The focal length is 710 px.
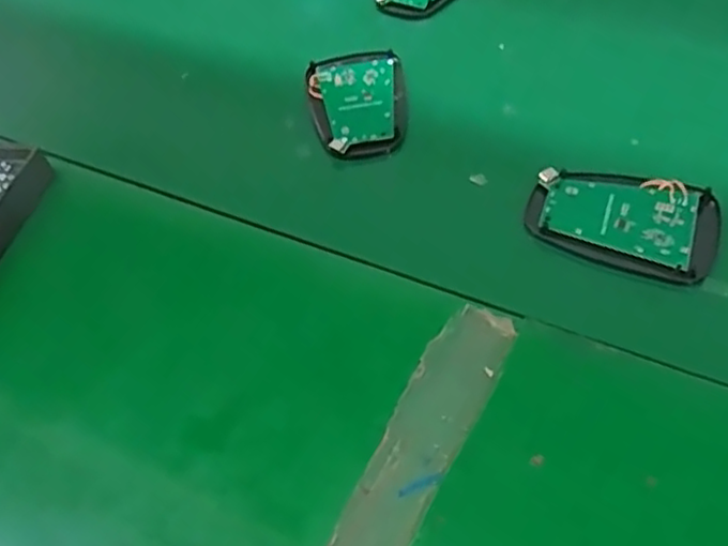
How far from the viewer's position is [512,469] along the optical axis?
0.300m

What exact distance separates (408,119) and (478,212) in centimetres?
9.3

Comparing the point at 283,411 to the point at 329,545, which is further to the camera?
the point at 283,411

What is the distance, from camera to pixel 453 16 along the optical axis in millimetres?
518

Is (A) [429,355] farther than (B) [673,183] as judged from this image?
No

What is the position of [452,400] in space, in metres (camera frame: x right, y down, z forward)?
(0.041, 0.059, 0.324)

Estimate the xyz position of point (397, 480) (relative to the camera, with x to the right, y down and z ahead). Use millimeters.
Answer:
(15, 89, 303)

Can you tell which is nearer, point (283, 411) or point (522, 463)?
point (522, 463)

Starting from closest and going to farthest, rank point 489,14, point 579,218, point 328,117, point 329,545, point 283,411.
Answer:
point 329,545 → point 283,411 → point 579,218 → point 328,117 → point 489,14

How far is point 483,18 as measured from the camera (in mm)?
511

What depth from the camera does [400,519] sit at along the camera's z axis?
292 mm

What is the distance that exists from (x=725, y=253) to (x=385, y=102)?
0.223 meters

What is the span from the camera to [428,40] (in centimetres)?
50.5

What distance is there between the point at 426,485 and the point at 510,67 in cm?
29.5

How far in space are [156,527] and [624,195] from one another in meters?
0.288

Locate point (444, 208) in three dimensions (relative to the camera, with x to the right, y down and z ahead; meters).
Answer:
(0.046, -0.037, 0.402)

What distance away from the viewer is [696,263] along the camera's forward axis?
0.355 meters

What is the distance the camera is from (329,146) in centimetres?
43.5

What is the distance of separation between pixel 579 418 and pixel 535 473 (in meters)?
0.032

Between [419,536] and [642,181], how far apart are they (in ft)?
0.757

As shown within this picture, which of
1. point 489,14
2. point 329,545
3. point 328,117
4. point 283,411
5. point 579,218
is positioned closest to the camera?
point 329,545

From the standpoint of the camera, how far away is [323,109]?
463 millimetres

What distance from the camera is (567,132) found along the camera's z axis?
1.401 feet
